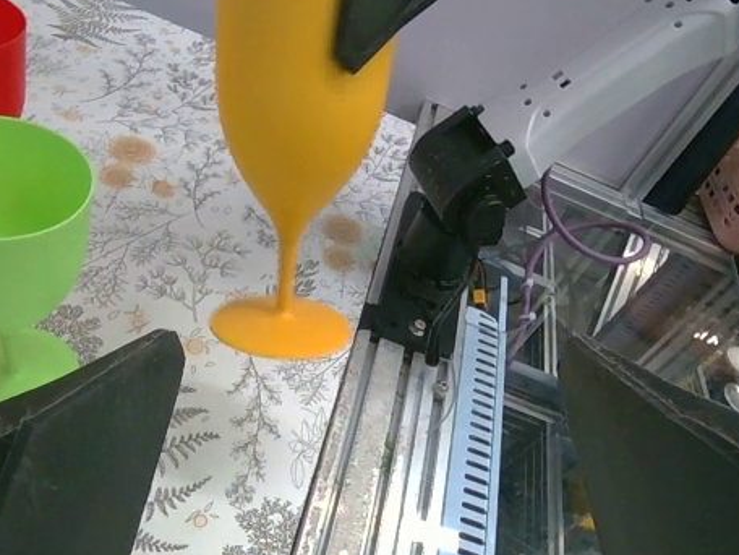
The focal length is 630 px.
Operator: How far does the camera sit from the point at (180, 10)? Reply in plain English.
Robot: That's 78.6 cm.
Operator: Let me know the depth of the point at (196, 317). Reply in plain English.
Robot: About 47.0 cm from the camera.
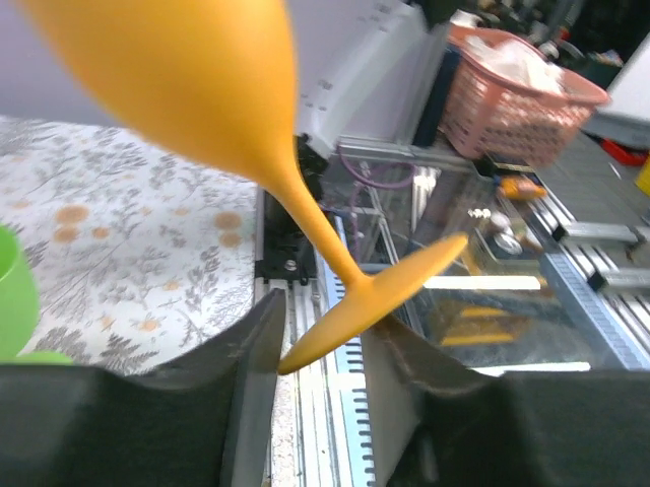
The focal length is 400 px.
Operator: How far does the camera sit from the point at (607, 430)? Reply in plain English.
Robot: That's 3.1 cm.
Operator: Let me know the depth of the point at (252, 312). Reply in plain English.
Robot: About 11.6 cm from the camera.
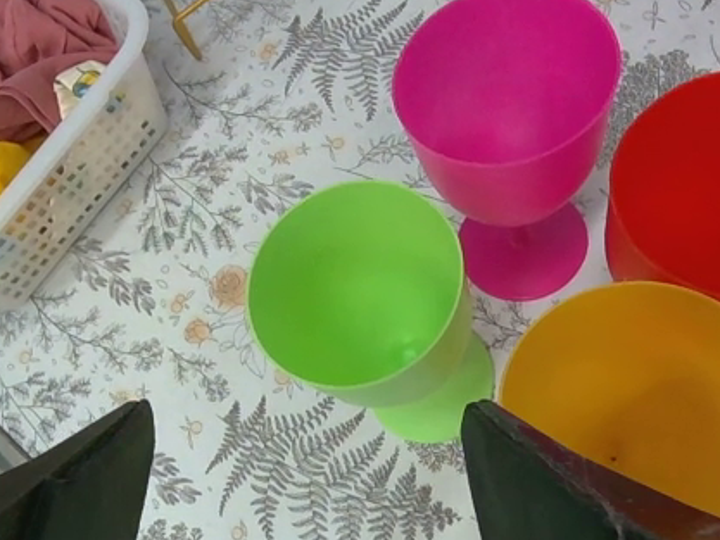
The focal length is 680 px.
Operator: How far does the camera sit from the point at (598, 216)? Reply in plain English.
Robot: That's 41.0 cm.
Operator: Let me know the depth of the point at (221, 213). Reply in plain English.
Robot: About 48.4 cm from the camera.
